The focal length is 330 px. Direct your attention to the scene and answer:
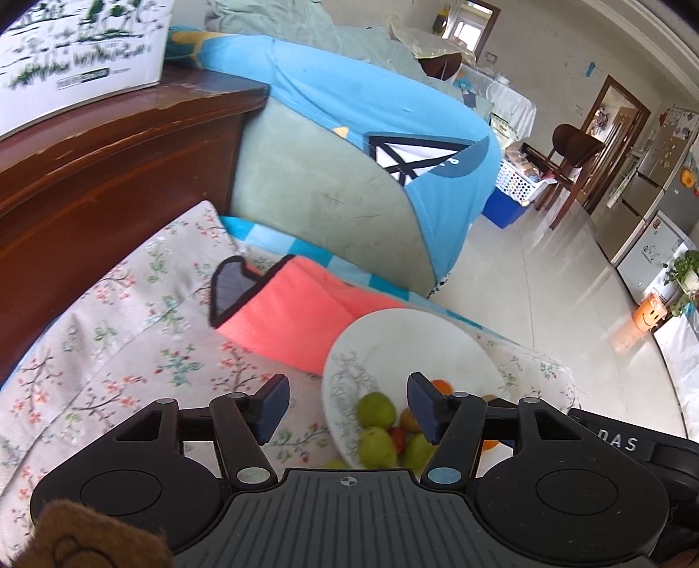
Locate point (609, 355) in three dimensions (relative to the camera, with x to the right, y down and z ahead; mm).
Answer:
(1258, 259, 1199)

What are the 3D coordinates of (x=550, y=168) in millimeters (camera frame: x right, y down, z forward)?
(1300, -865, 1700)

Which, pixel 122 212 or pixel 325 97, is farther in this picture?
pixel 325 97

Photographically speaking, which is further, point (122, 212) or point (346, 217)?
point (346, 217)

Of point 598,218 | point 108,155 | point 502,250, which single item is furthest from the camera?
point 598,218

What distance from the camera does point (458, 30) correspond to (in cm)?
307.5

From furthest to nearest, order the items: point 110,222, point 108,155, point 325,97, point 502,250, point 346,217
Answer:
point 502,250 > point 346,217 > point 325,97 > point 110,222 > point 108,155

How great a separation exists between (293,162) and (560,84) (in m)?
4.656

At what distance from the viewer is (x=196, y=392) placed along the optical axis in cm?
23.4

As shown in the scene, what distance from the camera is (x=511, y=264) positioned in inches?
53.97

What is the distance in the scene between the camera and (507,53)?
116.74 inches

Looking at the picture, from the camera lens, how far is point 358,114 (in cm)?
31.7

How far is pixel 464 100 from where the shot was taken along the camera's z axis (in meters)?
1.470

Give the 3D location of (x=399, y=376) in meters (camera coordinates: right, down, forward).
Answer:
(0.047, 0.071, 0.303)

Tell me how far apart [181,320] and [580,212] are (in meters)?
4.441

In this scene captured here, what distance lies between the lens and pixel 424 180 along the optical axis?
33.9 centimetres

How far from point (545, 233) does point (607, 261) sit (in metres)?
1.092

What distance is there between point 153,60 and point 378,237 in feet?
1.103

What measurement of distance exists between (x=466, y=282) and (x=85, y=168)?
1139mm

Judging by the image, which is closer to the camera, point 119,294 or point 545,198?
point 119,294

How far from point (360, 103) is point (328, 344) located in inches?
10.16

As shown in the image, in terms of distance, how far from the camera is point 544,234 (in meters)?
1.921

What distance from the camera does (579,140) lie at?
181.6 cm
